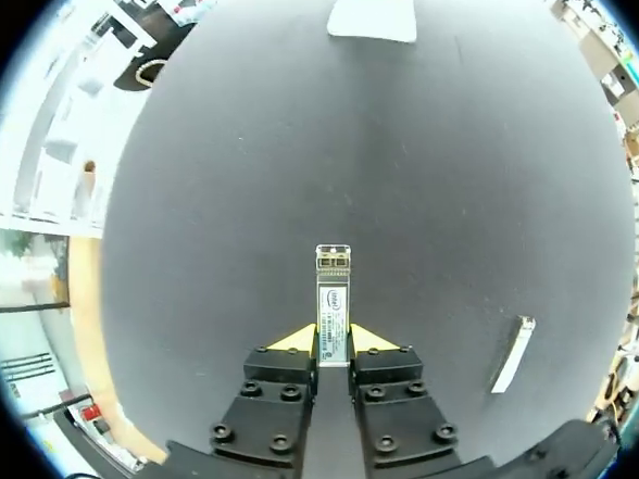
Need depth of the module at (331, 291) from the camera. -> I'd say 97 mm.
Need depth of point (400, 62) from the camera. -> I'd say 132 mm.
Need depth of point (193, 250) from the camera. -> I'd say 149 mm.
Need depth of point (279, 136) from the camera. -> I'd say 143 mm.
Need depth of point (189, 257) from the camera. -> I'd say 149 mm.
